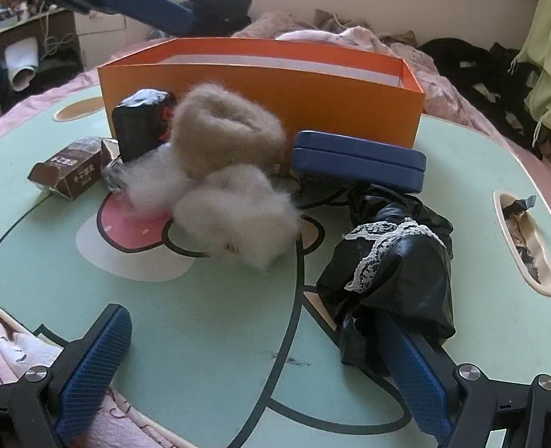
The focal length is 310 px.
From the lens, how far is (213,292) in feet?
0.440

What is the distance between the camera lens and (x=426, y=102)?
62.6 cm

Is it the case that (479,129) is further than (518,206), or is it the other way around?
(479,129)

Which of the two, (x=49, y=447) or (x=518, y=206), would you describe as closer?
(x=49, y=447)

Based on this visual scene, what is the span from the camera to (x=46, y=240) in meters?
0.149

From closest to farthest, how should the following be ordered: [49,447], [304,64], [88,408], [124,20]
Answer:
[49,447] → [88,408] → [304,64] → [124,20]

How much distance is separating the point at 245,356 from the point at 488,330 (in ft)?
0.381

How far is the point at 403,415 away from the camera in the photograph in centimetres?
9.4

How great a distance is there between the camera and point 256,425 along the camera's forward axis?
0.300 ft

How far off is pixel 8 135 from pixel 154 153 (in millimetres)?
295

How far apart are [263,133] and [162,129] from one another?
5.8 cm

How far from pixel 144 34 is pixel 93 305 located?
5.145 ft

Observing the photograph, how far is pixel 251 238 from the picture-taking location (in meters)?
0.128

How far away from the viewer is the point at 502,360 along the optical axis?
109 millimetres

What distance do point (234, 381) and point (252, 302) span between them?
0.037m

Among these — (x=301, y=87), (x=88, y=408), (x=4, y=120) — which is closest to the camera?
(x=88, y=408)

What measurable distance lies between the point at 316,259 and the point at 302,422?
3.14 inches

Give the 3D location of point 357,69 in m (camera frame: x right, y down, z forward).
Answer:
(0.083, -0.150, 0.275)

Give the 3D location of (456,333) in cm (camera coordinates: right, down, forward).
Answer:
(8.4, 5.0, 12.1)

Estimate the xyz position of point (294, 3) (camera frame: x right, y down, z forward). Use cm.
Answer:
(10.5, -100.6, 118.4)

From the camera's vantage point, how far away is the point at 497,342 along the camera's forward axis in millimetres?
116

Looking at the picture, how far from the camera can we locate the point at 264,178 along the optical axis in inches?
5.35

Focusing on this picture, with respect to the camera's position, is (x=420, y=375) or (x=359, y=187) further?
(x=359, y=187)
